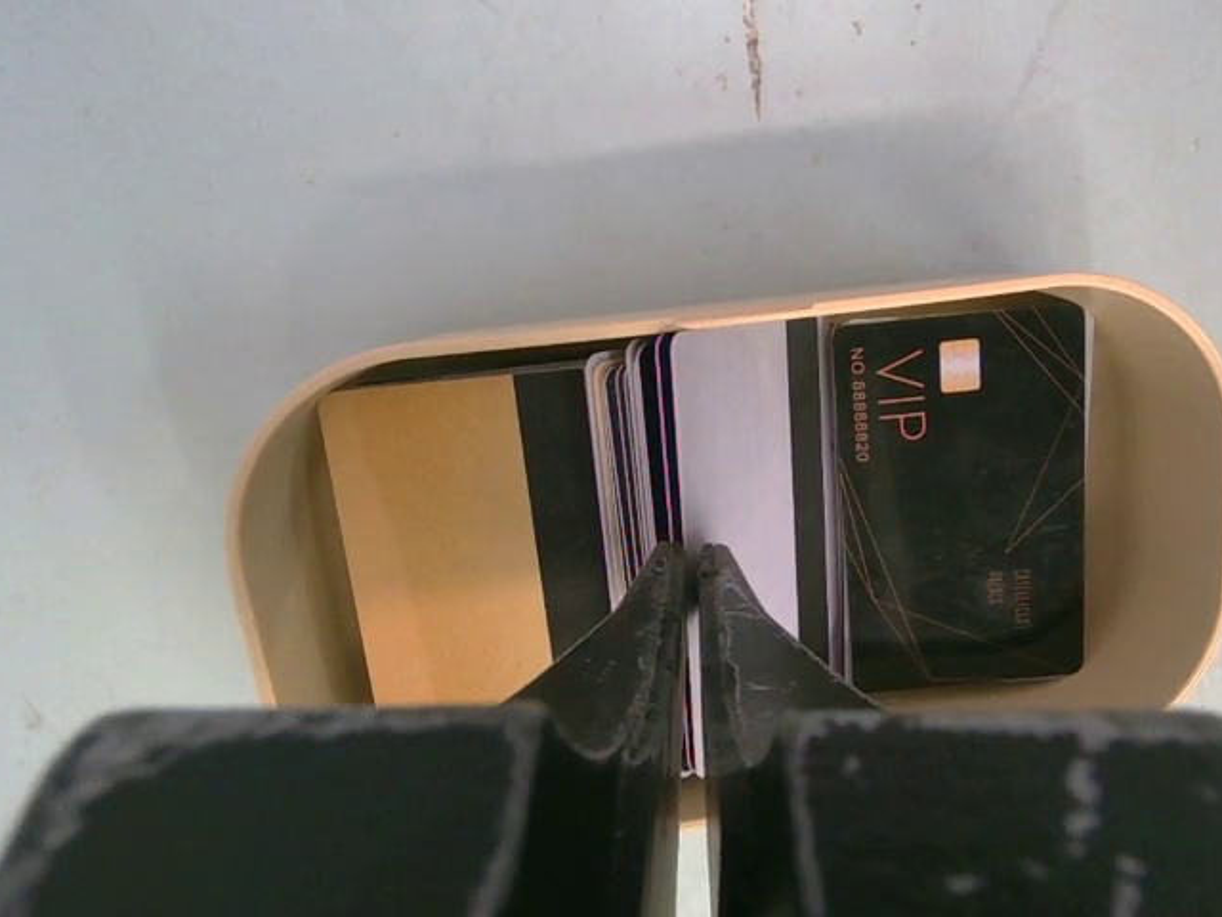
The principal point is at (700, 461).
**Locate the dark card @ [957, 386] in 3D relative to the camera. Output x, y, z in cm, where the axes are x right, y up, z backward.**
[5.4, 1.6, -17.4]

